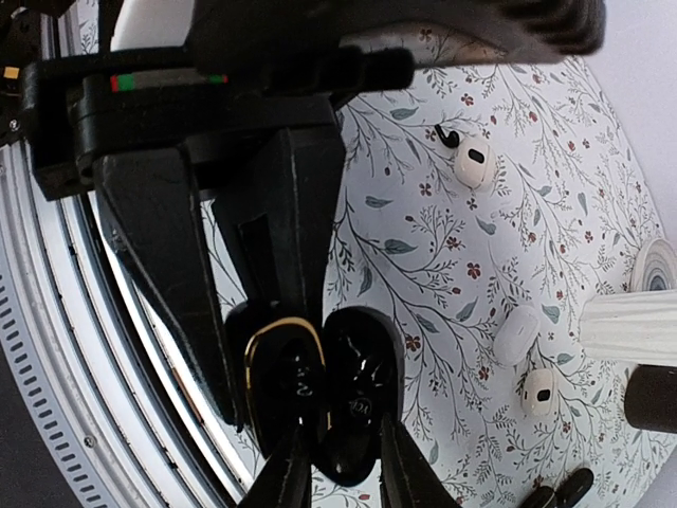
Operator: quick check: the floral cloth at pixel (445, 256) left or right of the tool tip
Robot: Looks like right.
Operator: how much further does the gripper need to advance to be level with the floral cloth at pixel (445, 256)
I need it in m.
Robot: About 0.24 m along the axis.
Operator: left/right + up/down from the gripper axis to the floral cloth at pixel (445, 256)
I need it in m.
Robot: Move the gripper 0.10 m to the right and 0.06 m down.
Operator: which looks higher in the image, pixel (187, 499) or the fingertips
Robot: The fingertips are higher in the image.
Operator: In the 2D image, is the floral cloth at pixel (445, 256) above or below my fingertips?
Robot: The floral cloth at pixel (445, 256) appears above the fingertips in the 2D image.
